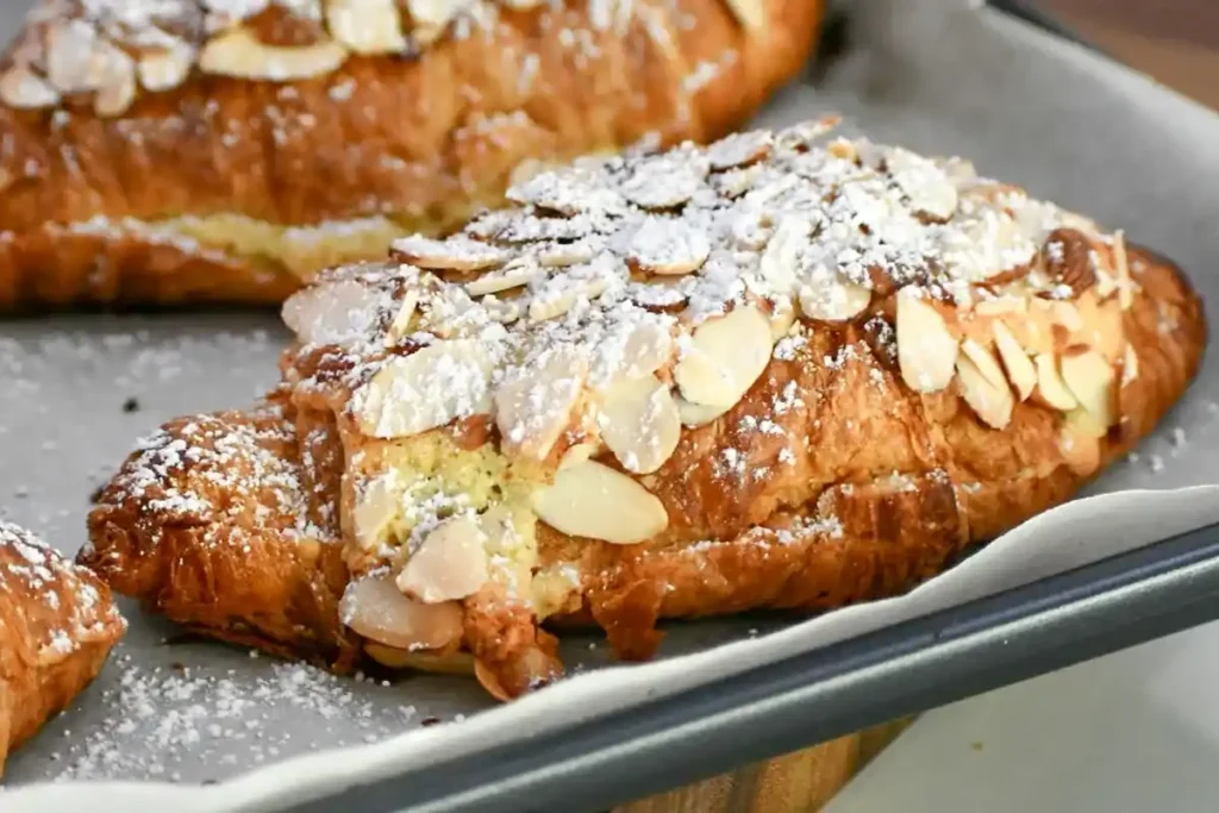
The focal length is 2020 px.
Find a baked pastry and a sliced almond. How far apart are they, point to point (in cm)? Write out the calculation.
Baked pastry: pixel (654, 411), depth: about 25.4 cm
Sliced almond: pixel (267, 57), depth: about 31.7 cm
Offset across the image: about 8.1 cm
Depth offset = 31.7 - 25.4 = 6.3 cm
Total distance = sqrt(offset across the image^2 + depth offset^2) = sqrt(8.1^2 + 6.3^2) = 10.3 cm
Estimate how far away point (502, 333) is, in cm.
26.1
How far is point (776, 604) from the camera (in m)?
0.27
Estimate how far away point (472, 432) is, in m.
0.25
